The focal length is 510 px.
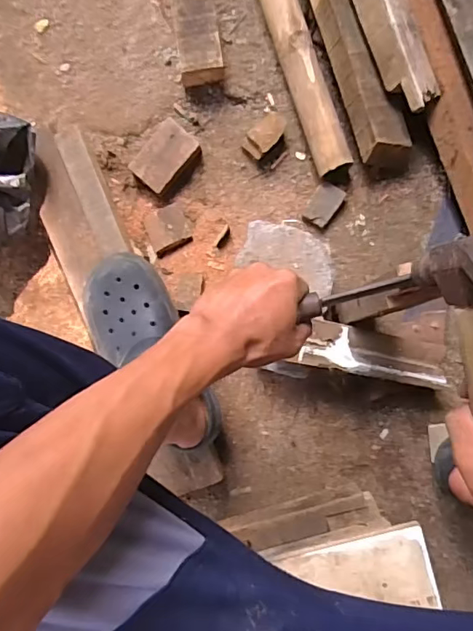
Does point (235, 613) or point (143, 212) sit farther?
point (143, 212)

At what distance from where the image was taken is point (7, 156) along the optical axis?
27.44 inches

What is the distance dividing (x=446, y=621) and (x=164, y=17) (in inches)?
32.72

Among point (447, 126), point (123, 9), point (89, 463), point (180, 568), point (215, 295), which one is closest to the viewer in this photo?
point (89, 463)

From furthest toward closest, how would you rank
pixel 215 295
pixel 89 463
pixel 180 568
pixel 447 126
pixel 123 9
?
pixel 123 9 → pixel 447 126 → pixel 215 295 → pixel 180 568 → pixel 89 463

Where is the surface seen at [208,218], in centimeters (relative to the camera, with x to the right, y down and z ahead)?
(-4.3, -14.5, 78.9)

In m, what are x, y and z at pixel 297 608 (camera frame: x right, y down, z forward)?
(0.045, 0.216, 0.363)

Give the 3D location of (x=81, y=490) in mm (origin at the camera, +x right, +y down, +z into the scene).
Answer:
(-78, 89, 251)

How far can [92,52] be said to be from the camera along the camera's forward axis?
789 mm

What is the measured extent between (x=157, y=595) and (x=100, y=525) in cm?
8.8

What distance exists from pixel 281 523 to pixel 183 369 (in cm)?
44.9

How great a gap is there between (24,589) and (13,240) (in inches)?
26.34

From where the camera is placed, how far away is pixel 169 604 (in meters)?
0.320

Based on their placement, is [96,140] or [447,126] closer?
[447,126]

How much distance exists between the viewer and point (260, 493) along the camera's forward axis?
766 millimetres

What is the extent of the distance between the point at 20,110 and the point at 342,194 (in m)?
0.496

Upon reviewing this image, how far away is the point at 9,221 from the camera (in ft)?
2.275

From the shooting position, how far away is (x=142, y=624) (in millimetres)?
311

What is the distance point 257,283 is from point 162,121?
0.476 metres

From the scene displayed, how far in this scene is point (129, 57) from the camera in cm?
79.1

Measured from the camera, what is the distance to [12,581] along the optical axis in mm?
212

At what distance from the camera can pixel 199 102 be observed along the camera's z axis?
79.4 cm
